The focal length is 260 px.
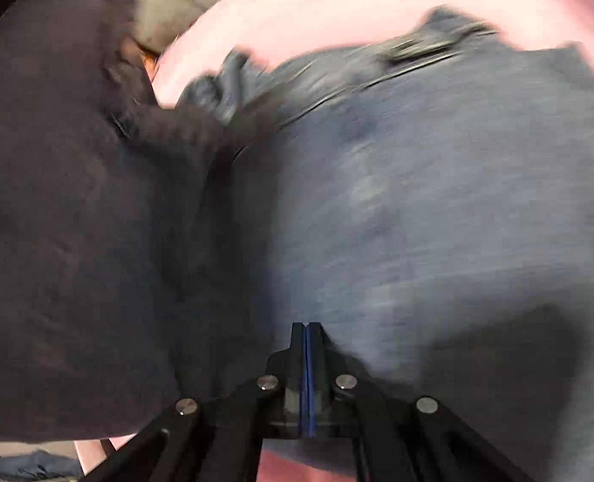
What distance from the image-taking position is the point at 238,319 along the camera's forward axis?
0.516 ft

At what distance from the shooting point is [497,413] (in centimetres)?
6.3

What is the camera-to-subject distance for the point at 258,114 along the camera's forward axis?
0.183 metres

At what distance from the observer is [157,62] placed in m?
1.076

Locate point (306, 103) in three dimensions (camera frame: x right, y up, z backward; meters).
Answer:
(0.006, 0.095, -0.163)

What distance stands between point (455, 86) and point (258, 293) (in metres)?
0.165

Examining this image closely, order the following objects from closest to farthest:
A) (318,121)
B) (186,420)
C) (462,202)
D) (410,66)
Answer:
1. (186,420)
2. (462,202)
3. (410,66)
4. (318,121)

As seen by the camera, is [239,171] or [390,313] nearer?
[390,313]

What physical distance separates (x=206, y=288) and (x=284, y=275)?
58mm

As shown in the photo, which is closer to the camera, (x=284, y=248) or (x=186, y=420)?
(x=186, y=420)

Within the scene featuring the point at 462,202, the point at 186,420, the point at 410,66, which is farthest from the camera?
the point at 410,66

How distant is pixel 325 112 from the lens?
0.154 meters

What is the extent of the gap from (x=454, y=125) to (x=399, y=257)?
0.071 m

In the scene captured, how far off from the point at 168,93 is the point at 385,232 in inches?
27.13

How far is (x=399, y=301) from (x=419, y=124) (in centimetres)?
8.9

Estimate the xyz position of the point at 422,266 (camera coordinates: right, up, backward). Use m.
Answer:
(0.053, -0.010, -0.102)

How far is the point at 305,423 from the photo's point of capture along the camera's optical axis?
0.070 m

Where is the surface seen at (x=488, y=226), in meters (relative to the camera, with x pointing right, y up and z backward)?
(0.077, 0.007, -0.085)

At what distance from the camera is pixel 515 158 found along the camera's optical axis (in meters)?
0.078

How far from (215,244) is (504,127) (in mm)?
184

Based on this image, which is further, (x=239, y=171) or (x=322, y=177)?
(x=239, y=171)

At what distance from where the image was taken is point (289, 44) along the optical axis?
8.60 inches

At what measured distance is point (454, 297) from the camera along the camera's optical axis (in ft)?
0.295
